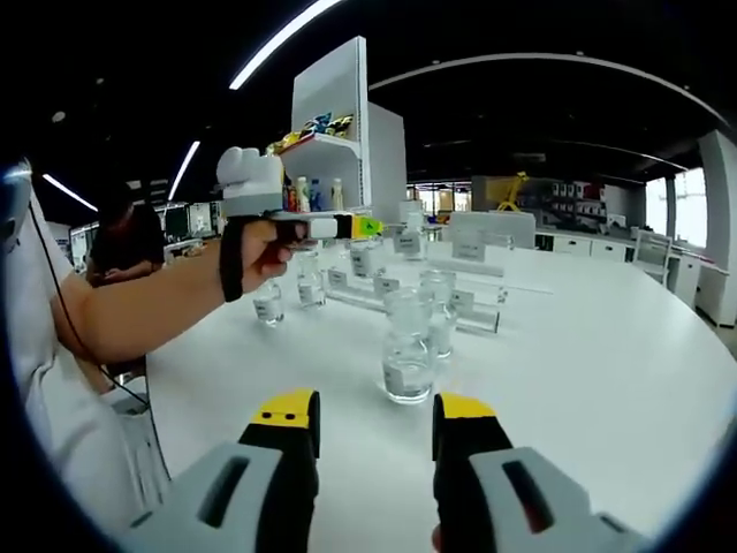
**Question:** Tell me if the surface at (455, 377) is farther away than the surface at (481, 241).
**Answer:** no

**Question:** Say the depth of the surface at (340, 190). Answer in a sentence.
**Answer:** The camera's distance to the surface at (340, 190) comes out to 47.7 inches.

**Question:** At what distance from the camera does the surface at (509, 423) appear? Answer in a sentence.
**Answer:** The camera is separated from the surface at (509, 423) by 5.7 inches.

